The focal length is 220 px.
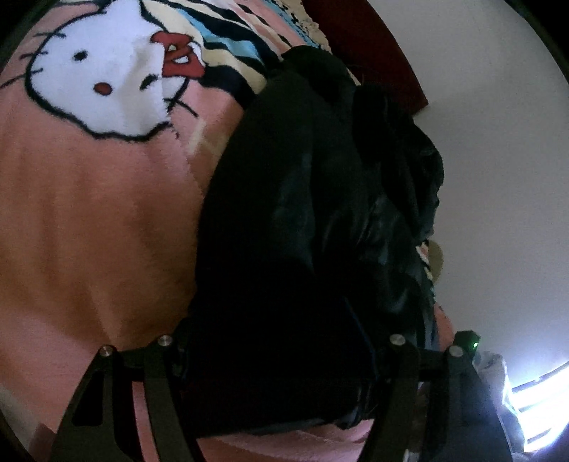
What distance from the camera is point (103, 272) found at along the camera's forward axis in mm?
73

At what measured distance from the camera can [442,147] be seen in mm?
1173

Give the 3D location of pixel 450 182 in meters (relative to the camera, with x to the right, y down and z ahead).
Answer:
(1.086, -0.364, 1.053)

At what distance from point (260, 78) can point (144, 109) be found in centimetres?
13.7

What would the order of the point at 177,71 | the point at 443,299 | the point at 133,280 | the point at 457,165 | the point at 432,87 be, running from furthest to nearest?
the point at 432,87 > the point at 457,165 > the point at 443,299 > the point at 177,71 > the point at 133,280

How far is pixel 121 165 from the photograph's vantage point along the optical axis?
0.253ft

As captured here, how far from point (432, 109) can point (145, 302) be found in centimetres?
222.1

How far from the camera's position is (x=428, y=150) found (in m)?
0.27

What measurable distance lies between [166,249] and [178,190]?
0.096ft

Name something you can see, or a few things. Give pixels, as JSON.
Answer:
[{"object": "black jacket", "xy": [302, 249]}, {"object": "headboard", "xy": [373, 60]}, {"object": "pink blanket", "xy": [89, 231]}]

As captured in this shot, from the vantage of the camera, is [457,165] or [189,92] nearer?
[189,92]

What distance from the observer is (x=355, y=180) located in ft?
0.53

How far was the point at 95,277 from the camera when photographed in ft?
0.23

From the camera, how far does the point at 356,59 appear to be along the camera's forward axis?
113.7cm

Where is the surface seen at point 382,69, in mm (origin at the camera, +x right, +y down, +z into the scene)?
(787, -1317, 1171)

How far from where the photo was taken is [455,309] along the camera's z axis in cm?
78.7

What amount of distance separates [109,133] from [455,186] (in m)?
1.53

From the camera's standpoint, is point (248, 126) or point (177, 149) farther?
point (248, 126)
